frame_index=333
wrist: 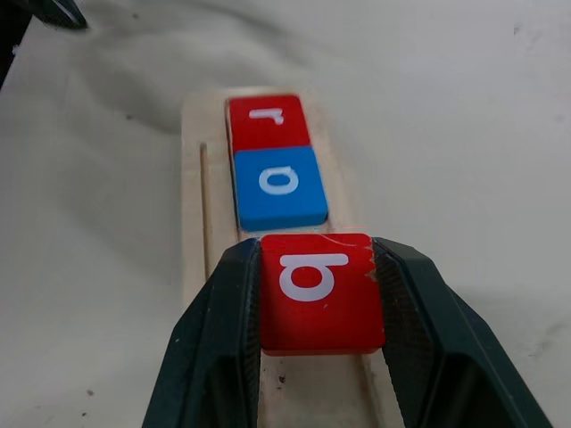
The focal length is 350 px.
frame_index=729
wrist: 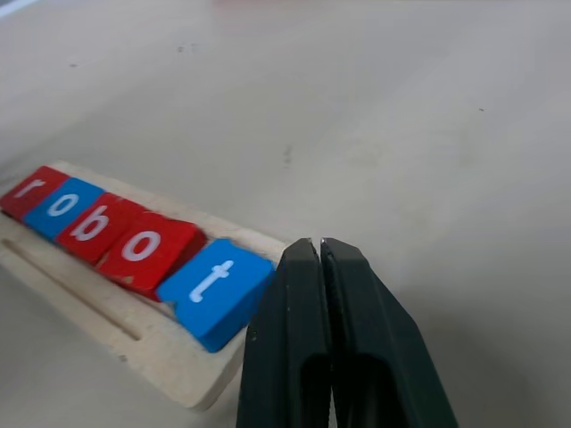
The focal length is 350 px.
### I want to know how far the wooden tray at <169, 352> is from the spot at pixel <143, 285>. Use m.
0.024 metres

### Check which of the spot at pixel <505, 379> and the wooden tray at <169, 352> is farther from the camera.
the wooden tray at <169, 352>

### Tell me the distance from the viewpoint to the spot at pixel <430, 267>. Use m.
0.110 metres

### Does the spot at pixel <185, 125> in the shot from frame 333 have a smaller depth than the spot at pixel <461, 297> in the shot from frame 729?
no

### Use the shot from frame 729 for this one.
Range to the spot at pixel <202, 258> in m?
0.123 metres

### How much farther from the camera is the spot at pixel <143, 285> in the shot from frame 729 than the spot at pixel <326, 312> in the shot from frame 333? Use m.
0.034 metres

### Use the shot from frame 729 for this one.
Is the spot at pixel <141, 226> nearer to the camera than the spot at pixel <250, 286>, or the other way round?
the spot at pixel <250, 286>

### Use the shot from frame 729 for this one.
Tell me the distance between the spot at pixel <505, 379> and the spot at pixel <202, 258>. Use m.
0.094 metres

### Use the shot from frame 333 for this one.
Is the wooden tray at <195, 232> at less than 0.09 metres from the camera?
no

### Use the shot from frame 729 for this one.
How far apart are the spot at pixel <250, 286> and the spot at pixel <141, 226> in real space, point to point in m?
0.057 metres

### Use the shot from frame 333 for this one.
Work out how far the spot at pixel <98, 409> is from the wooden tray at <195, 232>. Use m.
0.059 metres

